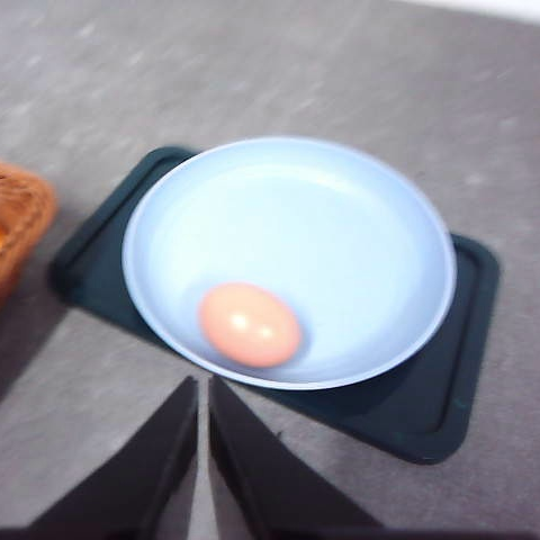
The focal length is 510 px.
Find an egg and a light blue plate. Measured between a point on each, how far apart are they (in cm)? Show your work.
Egg: pixel (244, 321), depth ≈ 26.6 cm
Light blue plate: pixel (307, 219), depth ≈ 35.4 cm
Gap in the image plane ≈ 8.0 cm
Depth gap = 35.4 − 26.6 = 8.8 cm
Straight-line distance = √(gap in the image plane² + depth gap²) = √(8.0² + 8.8²) = 11.9 cm
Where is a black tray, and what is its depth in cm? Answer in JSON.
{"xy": [410, 411], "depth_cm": 27.5}
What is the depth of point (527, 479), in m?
0.257
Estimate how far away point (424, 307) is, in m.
0.292
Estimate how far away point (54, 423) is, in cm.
28.0
